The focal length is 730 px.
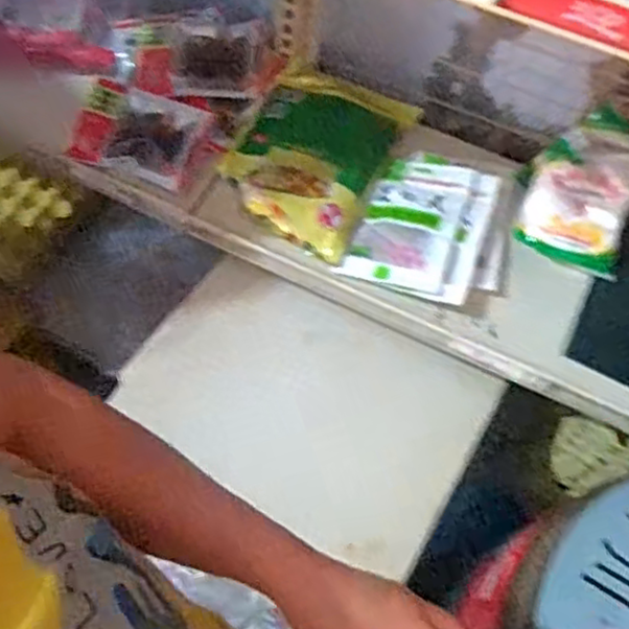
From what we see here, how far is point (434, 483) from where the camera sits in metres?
0.888

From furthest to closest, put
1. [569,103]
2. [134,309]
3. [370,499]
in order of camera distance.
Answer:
[134,309] > [569,103] > [370,499]

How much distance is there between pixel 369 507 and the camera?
893mm

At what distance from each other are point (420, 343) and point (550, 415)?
1.300 feet

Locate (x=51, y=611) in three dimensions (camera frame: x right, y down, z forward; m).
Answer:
(-0.101, 0.114, 0.281)

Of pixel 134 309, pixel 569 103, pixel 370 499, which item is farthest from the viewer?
pixel 134 309

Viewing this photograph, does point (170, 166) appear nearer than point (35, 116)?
Yes

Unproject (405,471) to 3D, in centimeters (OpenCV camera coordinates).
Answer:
(11.0, 19.0, 89.8)

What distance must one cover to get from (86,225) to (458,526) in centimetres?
83.8

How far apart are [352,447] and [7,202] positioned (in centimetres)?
82.8

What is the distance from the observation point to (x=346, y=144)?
1.083m

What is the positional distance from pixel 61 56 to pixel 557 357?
29.91 inches

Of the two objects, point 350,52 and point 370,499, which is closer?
point 370,499

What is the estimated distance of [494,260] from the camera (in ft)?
3.061

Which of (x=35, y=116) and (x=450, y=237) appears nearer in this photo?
(x=450, y=237)

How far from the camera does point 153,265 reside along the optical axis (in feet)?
4.346

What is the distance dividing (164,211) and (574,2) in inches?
22.73

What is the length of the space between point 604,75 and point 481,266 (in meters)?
0.292

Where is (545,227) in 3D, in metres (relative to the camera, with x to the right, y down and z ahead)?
(0.296, -0.112, 0.949)

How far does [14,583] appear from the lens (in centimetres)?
27.5

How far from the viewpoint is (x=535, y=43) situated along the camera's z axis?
37.36 inches

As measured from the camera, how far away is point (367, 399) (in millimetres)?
921

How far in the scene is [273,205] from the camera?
3.016 feet
